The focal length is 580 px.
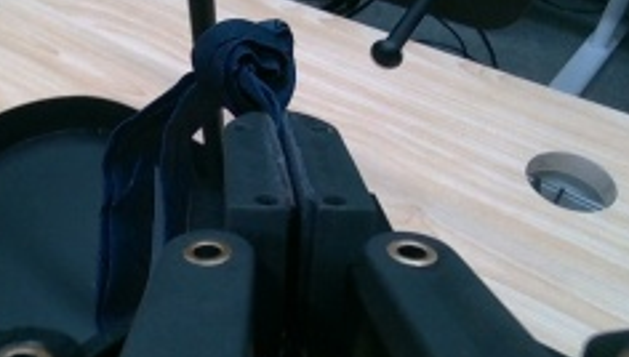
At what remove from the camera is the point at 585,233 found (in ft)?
1.137

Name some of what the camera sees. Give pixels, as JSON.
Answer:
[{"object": "dark blue cord", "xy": [150, 177]}]

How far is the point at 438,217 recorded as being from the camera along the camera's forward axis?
1.142ft

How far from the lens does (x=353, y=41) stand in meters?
0.466

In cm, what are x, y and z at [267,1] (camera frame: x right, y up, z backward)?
(-4.2, 15.8, -50.8)

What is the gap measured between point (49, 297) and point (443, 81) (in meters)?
0.304

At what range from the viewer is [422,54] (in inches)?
18.03

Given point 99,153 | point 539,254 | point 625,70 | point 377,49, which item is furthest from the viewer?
point 625,70

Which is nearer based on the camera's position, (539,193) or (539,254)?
(539,254)

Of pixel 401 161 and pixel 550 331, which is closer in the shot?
pixel 550 331

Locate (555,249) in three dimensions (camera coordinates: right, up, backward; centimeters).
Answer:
(12.8, -3.7, -33.7)

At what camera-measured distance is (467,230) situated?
342 mm

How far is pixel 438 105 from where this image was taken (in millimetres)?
417

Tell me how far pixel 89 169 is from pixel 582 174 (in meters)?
0.310

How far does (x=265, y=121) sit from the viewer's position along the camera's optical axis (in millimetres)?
109

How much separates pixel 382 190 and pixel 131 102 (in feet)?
0.624

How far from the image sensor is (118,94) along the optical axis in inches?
16.26

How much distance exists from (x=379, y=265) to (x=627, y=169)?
35.9 centimetres
